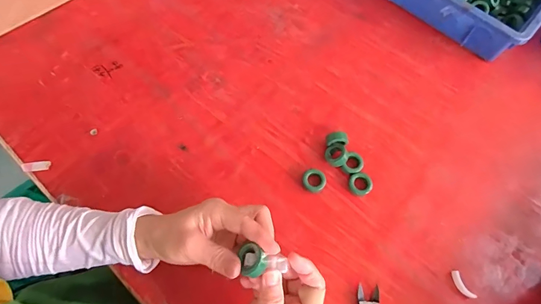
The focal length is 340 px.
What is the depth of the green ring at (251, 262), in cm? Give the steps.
Endpoints: (252, 242), (252, 278)
Physical span ≈ 3.4 cm
Span in the image = 278 - 242 = 36 px
Depth = focal length · physical span / span in the image = 340 · 3.4 / 36 = 32.1 cm
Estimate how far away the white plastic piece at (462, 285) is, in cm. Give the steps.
Endpoints: (452, 270), (473, 299)
Physical span ≈ 4.3 cm
Span in the image = √((473 - 452)² + (299 - 270)²) = 36 px
Depth = focal length · physical span / span in the image = 340 · 4.3 / 36 = 40.6 cm
